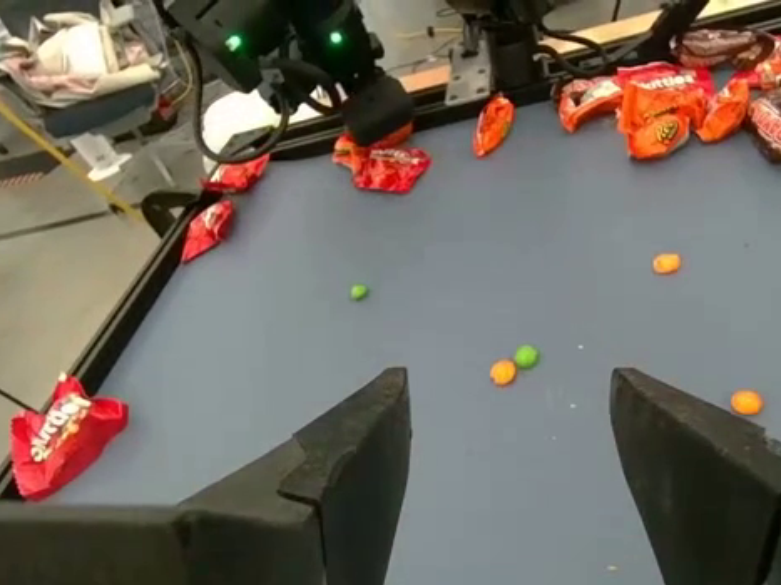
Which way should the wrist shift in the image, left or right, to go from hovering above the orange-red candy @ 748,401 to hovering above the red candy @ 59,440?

Left.

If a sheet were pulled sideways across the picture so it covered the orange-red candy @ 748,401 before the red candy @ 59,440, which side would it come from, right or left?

Right.

